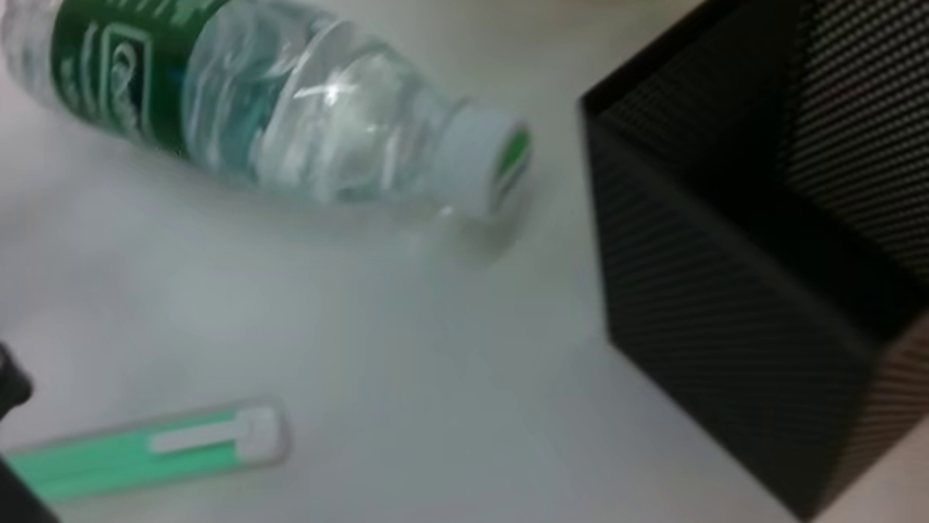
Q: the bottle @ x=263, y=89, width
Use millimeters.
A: The width of the bottle @ x=263, y=89 is 57 millimeters.
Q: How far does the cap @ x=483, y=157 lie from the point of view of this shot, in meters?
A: The camera is separated from the cap @ x=483, y=157 by 0.271 meters.
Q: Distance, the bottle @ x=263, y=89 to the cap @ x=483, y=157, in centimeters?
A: distance from the bottle @ x=263, y=89 to the cap @ x=483, y=157 is roughly 6.8 centimeters
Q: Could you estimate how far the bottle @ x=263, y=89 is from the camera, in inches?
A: The depth of the bottle @ x=263, y=89 is 11.2 inches.
